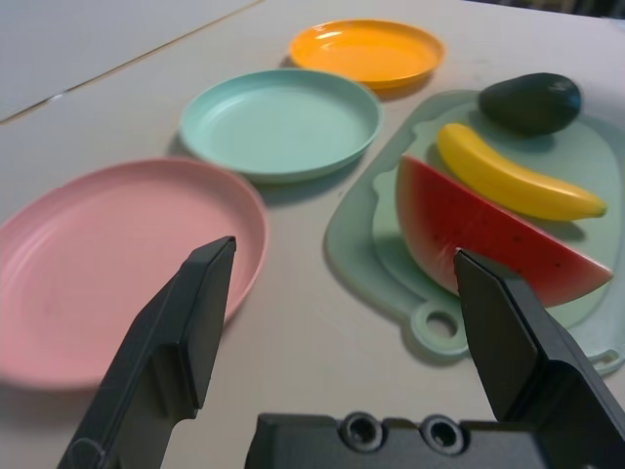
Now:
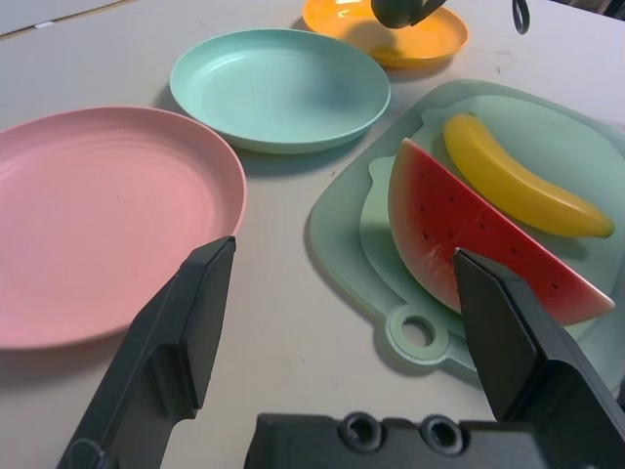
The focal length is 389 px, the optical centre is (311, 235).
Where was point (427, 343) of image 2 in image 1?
[451, 334]
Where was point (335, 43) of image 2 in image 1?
[322, 75]
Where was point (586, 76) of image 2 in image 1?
[561, 72]
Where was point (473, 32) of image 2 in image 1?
[449, 46]
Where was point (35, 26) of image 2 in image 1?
[51, 99]
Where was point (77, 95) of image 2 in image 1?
[97, 154]
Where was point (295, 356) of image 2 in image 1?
[332, 362]
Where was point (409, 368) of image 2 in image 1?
[438, 360]
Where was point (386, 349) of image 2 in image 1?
[414, 344]
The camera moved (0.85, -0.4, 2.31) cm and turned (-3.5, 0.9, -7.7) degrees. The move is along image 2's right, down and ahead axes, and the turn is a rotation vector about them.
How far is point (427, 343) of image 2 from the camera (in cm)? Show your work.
In image 1: (451, 334)
Lens distortion: small
Corrected for the turn = (451, 334) rotated by (3.5, -0.9, 7.7) degrees = (430, 326)
Disparity in y = 326 - 343 = -17 px
Pixels from centre = 326 - 235 = 91 px
Depth = (focal length × move down - pixels from centre × move ahead) / disparity = (389 × (-0.4) - 91 × 2.31) / (-17) = (-155.6 - 210.21) / (-17) = -365.81 / (-17) = 21.5 cm
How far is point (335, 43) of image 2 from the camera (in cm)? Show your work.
In image 1: (322, 75)
Lens distortion: small
Corrected for the turn = (322, 75) rotated by (3.5, -0.9, 7.7) degrees = (340, 49)
Disparity in y = 49 - 43 = 6 px, too small to triangulate
Depth ≈ 40.9 cm
